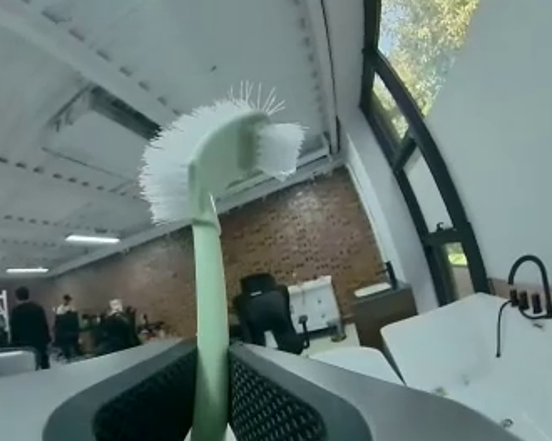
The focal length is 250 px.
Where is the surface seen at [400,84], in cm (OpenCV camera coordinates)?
(117.3, -118.7, 211.2)

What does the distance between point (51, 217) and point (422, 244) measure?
20.554 feet

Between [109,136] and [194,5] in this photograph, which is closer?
[194,5]

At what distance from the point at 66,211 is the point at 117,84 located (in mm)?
3500

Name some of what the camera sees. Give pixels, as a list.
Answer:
- bristles (168,166)
- handle (203,349)

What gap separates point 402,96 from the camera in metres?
2.133

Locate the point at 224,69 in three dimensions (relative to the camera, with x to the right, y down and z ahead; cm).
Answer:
(-48.3, -162.1, 241.9)

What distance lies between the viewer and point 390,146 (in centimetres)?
314.3

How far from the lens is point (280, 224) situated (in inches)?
205.53

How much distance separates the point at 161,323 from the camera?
5468 mm

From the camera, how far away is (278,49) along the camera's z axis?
2.399 meters

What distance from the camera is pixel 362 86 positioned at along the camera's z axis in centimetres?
297.7

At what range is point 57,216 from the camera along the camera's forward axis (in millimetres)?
3869

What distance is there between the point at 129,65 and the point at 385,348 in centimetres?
309.4

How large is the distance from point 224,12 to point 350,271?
4406 mm

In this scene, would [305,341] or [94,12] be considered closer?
[94,12]

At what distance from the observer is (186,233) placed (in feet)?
18.816

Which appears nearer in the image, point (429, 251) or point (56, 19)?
point (56, 19)
